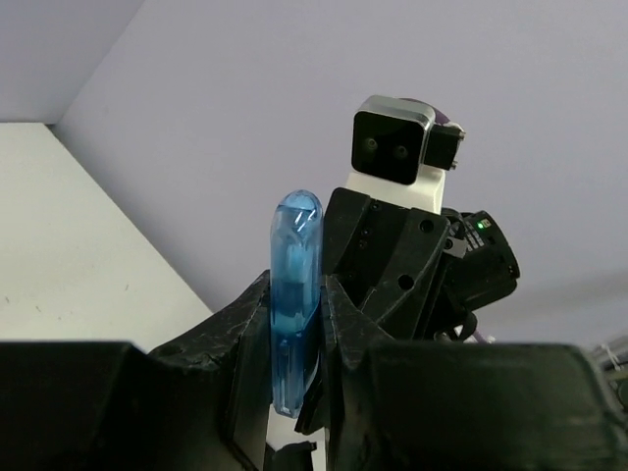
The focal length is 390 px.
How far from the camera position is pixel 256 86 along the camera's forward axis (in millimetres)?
680

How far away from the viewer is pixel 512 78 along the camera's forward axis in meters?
0.59

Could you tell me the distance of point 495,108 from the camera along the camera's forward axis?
0.60 meters

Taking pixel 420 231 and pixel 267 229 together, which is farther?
pixel 267 229

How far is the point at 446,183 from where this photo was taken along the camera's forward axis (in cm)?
65.5

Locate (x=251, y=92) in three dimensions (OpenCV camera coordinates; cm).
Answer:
(-11.1, -26.1, 68.5)

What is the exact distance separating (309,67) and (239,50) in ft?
0.42

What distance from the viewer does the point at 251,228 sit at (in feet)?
2.50

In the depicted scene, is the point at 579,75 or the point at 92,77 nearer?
the point at 579,75

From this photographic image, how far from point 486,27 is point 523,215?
30.0cm

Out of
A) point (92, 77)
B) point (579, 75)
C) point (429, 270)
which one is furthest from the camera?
point (92, 77)

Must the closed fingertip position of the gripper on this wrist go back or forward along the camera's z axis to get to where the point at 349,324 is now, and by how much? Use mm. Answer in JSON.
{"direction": "back", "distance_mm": 56}

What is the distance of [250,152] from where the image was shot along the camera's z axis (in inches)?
28.24

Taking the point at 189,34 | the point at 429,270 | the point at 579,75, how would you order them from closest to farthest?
1. the point at 429,270
2. the point at 579,75
3. the point at 189,34

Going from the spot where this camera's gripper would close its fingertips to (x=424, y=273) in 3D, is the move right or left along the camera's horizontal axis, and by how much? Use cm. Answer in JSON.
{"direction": "right", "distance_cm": 6.0}

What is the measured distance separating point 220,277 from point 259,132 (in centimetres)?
30.9

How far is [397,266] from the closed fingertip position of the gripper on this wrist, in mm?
62

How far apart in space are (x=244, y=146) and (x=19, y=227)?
379 mm

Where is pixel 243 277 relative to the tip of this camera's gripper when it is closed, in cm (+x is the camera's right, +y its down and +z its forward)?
(-13.9, 6.2, 64.8)

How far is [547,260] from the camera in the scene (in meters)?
0.65

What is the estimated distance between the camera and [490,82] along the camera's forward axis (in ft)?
1.95

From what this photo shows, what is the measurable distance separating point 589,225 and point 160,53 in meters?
0.80

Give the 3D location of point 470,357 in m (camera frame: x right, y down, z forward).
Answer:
(0.014, 0.010, 0.034)

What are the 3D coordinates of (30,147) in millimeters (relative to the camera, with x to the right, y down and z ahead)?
(-510, -165, 687)

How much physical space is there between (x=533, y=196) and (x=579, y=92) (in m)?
0.16

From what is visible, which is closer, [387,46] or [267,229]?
[387,46]

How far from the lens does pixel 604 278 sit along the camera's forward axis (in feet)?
2.09
